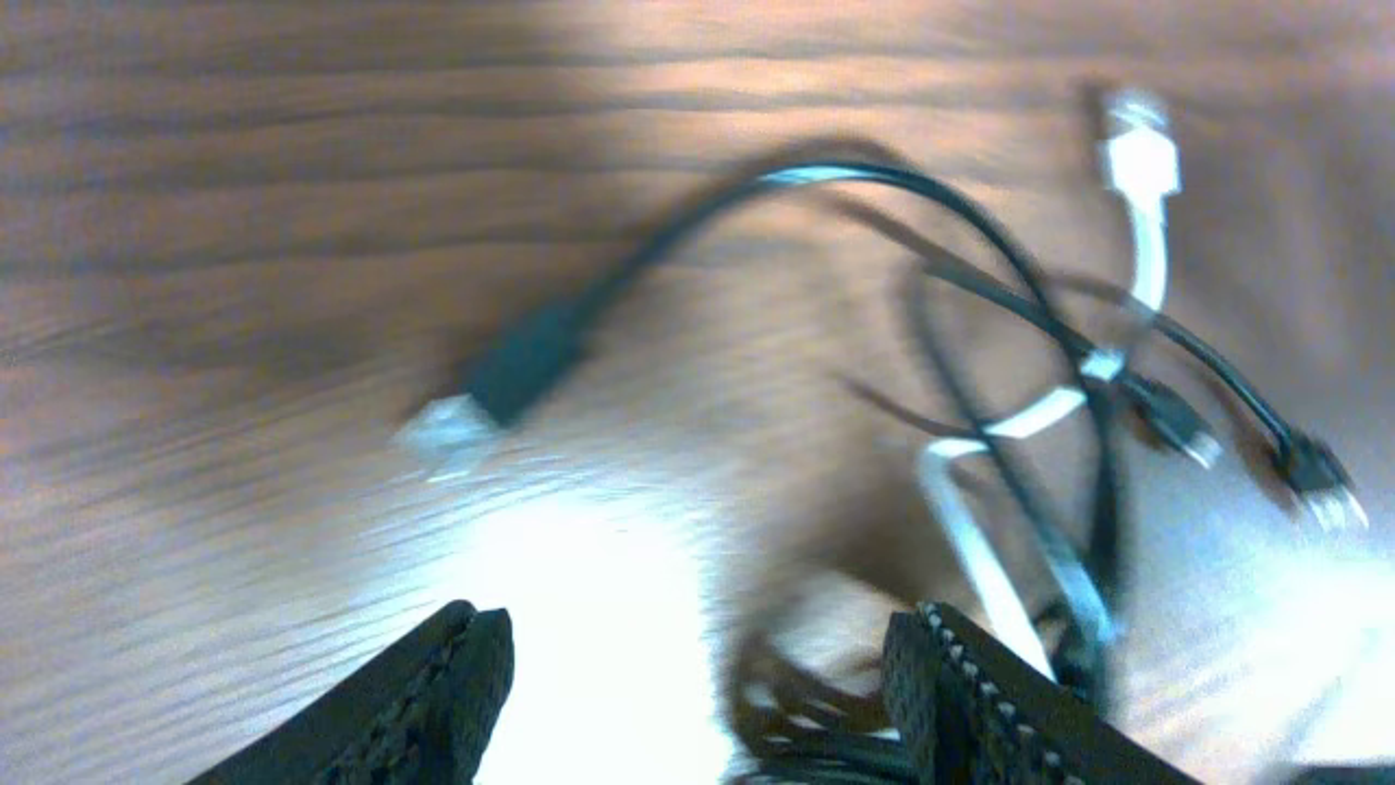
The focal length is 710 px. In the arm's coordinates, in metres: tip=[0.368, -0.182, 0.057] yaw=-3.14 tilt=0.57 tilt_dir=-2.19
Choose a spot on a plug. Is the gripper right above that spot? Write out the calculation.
Plug: at (1173, 424)
Going straight down, the gripper lands at: (596, 544)
Offset right in the picture ≈ 0.174 m
Offset up in the picture ≈ 0.026 m
Picture right, in the arm's axes = (cos(yaw), sin(yaw)) = (cos(-3.14), sin(-3.14)) = (-1.000, -0.002)
Picture up, in the arm's axes = (-sin(yaw), cos(yaw)) = (0.002, -1.000)
Move = offset right * picture right + offset up * picture up = 0.174 * (-1.000, -0.002) + 0.026 * (0.002, -1.000) = (-0.174, -0.026) m
Goal = tip + move = (0.368, -0.182) + (-0.174, -0.026) = (0.194, -0.208) m
Length of the move = sqrt((-0.174)^2 + (-0.026)^2) = 0.176 m
Lined up (within 0.02 m)? 0.176 >= 0.02, so no
